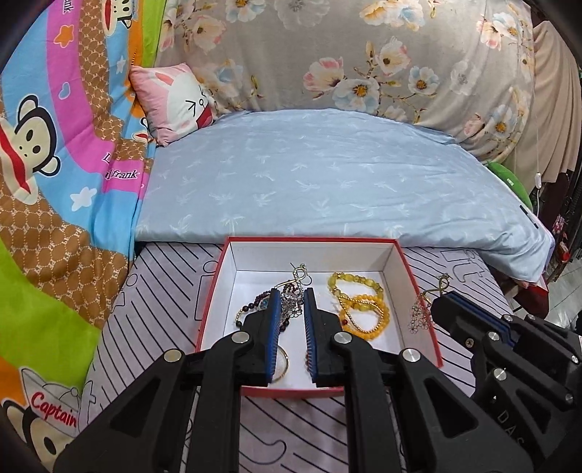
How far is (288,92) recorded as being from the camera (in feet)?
2.82

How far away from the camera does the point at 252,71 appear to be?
767mm

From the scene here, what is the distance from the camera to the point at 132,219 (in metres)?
0.34

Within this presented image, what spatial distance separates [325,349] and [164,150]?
0.76 metres

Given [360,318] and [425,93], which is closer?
[360,318]

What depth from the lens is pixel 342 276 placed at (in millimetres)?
307

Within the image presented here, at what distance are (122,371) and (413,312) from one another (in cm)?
36.2

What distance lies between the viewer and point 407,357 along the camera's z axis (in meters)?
0.06

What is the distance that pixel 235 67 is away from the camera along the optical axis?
74.5 cm

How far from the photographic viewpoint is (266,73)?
0.78m

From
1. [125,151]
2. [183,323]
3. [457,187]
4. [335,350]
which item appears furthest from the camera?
[457,187]

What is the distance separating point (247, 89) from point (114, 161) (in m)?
0.68

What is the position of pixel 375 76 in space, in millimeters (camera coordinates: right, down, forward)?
(376, -712, 758)

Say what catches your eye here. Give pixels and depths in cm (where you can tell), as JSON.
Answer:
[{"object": "folded pale blue quilt", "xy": [327, 175], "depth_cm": 47.9}, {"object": "pink bunny pillow", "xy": [175, 102], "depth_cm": 62.1}, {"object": "gold-hooked earring", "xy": [300, 271], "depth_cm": 31.8}, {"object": "floral cushion", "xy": [364, 55], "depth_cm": 68.2}, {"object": "matching earring", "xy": [422, 313], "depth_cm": 20.2}, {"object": "cartoon monkey blanket", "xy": [55, 164]}]

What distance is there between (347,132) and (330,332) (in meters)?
0.82

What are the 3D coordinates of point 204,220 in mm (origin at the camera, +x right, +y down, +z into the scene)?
(-142, -27, 349)

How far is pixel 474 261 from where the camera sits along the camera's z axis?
336mm

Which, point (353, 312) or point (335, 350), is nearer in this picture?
point (335, 350)
